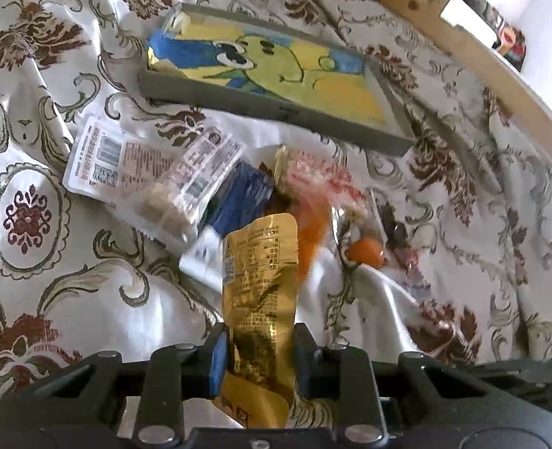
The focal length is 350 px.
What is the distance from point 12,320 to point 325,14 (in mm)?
774

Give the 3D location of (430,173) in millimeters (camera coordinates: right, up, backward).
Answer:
(223, 76, -473)

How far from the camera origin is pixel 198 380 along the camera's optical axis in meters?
0.090

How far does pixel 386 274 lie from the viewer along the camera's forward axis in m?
0.323

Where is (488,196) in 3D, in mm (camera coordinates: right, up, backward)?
(346, 50, -498)

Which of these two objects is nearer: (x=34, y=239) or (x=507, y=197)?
(x=34, y=239)

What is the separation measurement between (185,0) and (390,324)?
1.925 feet

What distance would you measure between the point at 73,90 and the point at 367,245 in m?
0.324

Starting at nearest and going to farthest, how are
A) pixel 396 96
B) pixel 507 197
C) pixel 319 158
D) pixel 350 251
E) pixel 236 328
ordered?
pixel 236 328 < pixel 350 251 < pixel 319 158 < pixel 507 197 < pixel 396 96

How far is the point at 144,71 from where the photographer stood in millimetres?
333

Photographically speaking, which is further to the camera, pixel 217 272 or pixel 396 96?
pixel 396 96

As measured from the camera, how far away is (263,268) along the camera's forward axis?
143mm

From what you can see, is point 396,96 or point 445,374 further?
point 396,96

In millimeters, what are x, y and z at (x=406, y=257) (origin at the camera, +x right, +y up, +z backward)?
(133, -32, -342)

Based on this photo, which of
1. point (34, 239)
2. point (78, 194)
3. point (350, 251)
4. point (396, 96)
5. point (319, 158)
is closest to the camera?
point (34, 239)

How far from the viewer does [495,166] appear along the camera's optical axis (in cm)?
49.4

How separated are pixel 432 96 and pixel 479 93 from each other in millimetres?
122

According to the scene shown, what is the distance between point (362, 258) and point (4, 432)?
30.6 centimetres

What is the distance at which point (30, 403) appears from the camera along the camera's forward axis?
5.6cm

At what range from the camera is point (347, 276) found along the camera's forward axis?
0.316 m

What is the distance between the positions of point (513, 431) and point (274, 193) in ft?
0.946

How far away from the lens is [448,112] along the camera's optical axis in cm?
51.3

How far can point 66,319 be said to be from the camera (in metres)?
0.155
